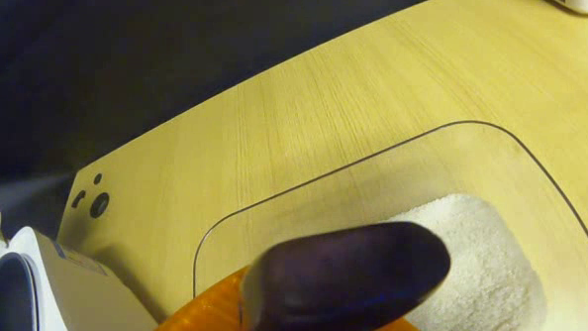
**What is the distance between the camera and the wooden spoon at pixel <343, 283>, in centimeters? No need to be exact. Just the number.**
7

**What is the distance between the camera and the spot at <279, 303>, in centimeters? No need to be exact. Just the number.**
7

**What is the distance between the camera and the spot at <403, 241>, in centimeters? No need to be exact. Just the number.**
7

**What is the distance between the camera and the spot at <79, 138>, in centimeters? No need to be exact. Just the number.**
44

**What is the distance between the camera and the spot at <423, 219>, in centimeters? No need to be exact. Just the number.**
24

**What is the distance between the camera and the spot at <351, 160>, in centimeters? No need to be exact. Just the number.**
32

